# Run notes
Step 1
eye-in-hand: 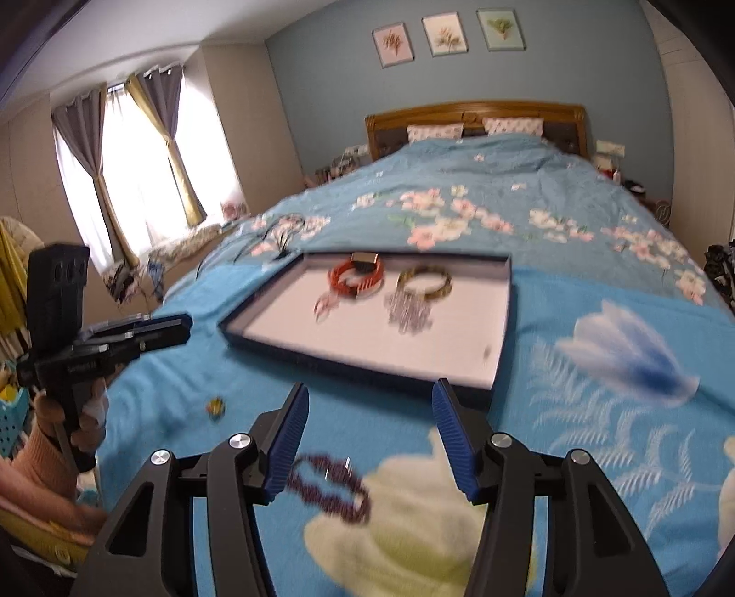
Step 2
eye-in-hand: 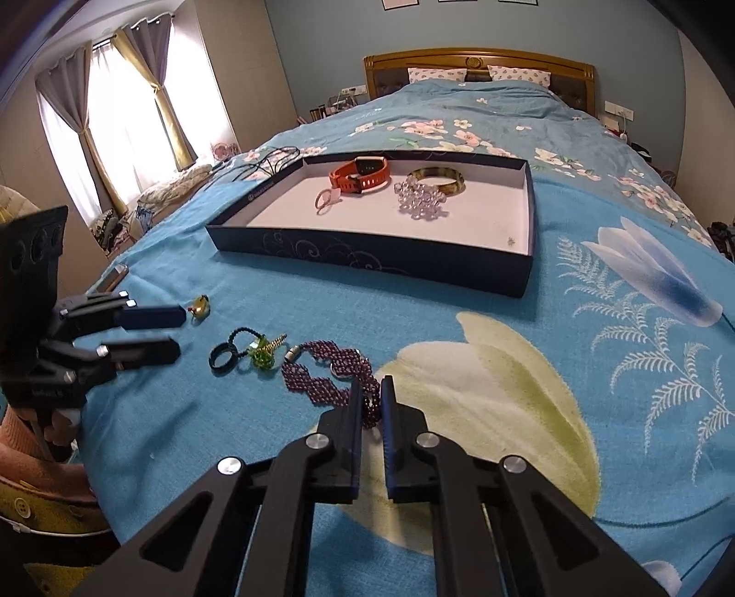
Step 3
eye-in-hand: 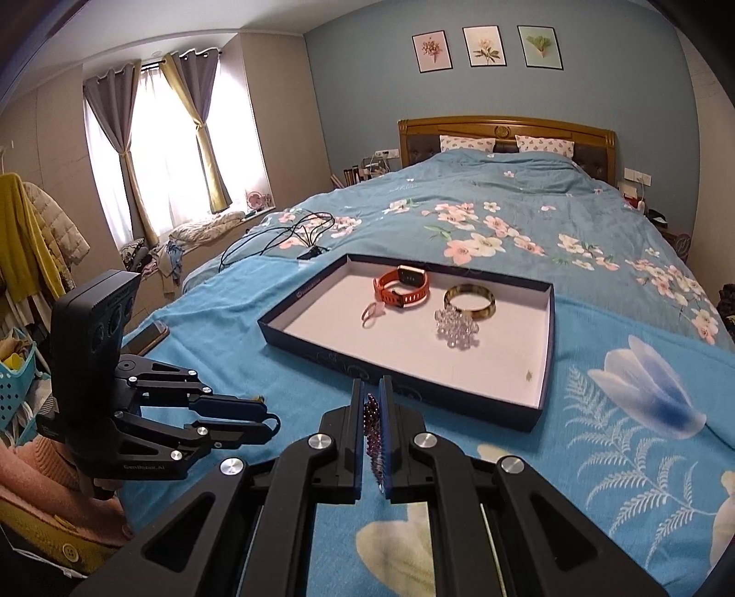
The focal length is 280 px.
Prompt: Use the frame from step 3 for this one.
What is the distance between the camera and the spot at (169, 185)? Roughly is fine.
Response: 1.78 metres.

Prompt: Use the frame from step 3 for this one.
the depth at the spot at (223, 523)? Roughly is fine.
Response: 0.05 metres.

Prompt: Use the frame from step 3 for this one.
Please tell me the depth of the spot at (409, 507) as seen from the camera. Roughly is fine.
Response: 0.15 metres.

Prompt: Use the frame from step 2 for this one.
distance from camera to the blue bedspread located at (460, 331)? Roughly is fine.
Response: 0.15 metres.

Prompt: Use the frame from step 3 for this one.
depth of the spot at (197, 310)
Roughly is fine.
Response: 0.42 metres.

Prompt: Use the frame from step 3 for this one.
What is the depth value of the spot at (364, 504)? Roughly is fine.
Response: 0.16 metres.

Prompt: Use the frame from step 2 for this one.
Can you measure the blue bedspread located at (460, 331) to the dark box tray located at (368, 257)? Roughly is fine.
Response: 0.08 metres.

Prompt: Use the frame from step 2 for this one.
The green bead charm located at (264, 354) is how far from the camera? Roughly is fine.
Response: 0.16 metres.

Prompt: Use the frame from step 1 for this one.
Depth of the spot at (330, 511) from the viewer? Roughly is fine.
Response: 0.15 metres.

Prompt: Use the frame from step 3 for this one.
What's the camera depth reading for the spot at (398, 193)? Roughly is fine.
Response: 1.06 metres.

